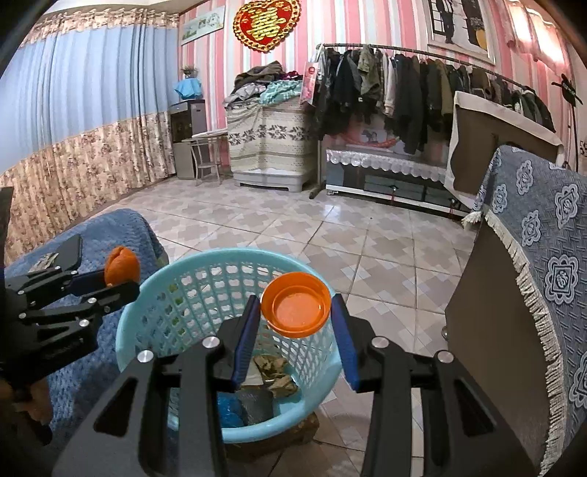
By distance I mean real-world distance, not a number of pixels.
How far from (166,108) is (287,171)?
203.3cm

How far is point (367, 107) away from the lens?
1501 millimetres

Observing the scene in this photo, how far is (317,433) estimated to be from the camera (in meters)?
0.451

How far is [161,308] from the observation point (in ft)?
0.855

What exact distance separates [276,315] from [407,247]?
4.250 feet

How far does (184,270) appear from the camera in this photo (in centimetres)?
28.9

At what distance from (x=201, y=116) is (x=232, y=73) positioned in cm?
67.9

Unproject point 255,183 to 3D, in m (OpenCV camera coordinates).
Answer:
(-0.366, -0.547, 2.099)

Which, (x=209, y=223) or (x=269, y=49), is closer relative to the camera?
(x=209, y=223)

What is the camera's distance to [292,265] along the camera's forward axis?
0.960ft

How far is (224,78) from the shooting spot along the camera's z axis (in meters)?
2.105

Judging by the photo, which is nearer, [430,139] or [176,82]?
[430,139]

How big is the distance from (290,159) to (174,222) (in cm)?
109.0

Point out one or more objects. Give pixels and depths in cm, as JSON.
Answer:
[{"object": "basket", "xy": [147, 294], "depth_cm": 23.9}, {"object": "round orange lid", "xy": [295, 310], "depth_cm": 13.2}]

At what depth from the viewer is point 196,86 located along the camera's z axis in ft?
7.095

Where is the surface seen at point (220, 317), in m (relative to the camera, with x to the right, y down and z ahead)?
(-0.123, 0.128, 0.348)

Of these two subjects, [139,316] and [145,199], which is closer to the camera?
[139,316]

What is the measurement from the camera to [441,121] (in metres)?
1.238
